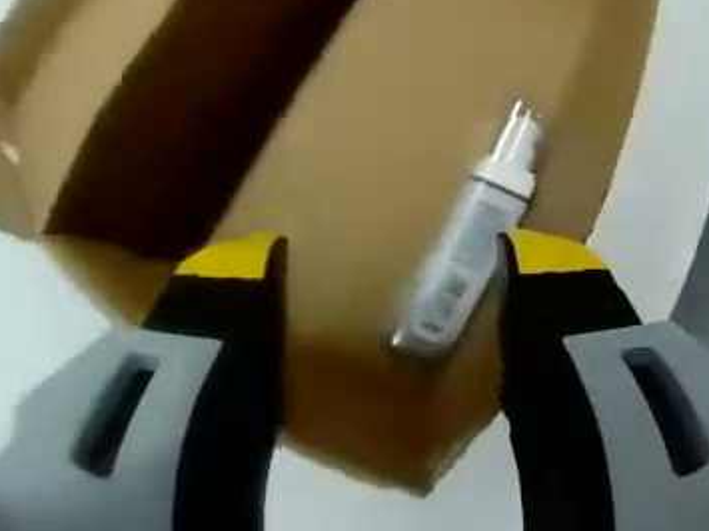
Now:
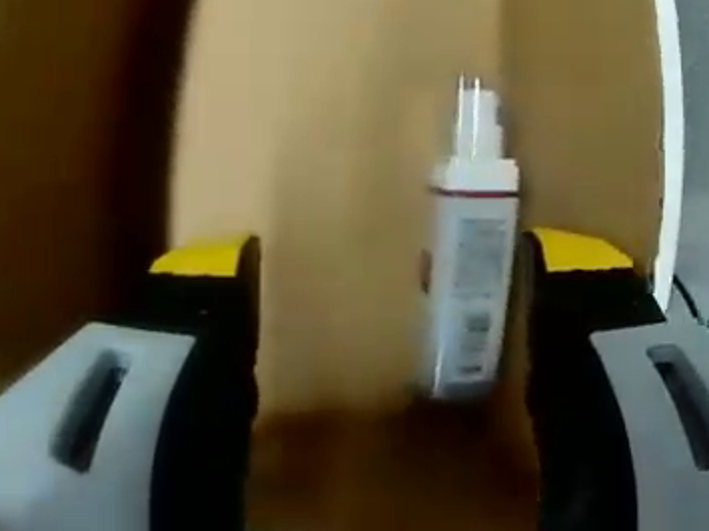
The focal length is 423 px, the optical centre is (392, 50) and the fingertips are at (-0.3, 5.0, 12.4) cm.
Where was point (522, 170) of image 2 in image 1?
[537, 184]
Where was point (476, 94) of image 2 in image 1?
[524, 121]
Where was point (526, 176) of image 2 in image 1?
[538, 189]
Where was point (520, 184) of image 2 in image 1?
[532, 194]
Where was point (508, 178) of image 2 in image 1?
[525, 187]
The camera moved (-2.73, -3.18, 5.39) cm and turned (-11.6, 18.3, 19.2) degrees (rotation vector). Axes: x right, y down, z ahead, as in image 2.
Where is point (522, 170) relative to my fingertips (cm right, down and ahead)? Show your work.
Match in image 1: (537, 184)
Lens distortion: too large to triangulate
Depth ≈ 13.9 cm
Right of the camera ≈ 4.5 cm
Down from the camera ≈ 4.2 cm
Offset = (right, down, depth) − fingertips = (4.5, 4.2, 13.9) − (-0.3, 5.0, 12.4) = (4.8, -0.8, 1.5) cm
Would closing now pinch that exact spot? maybe
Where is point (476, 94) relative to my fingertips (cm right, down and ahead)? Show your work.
Match in image 1: (524, 121)
Lens distortion: too large to triangulate
Depth ≈ 14.2 cm
Right of the camera = (x − centre x) × depth / focal length = (476 − 392) × 14.2 / 423 = 2.8 cm
Down from the camera = (y − centre y) × depth / focal length = (94 − 50) × 14.2 / 423 = 1.5 cm
Offset = (right, down, depth) − fingertips = (2.8, 1.5, 14.2) − (-0.3, 5.0, 12.4) = (3.1, -3.5, 1.8) cm
Would closing now pinch that exact spot? no
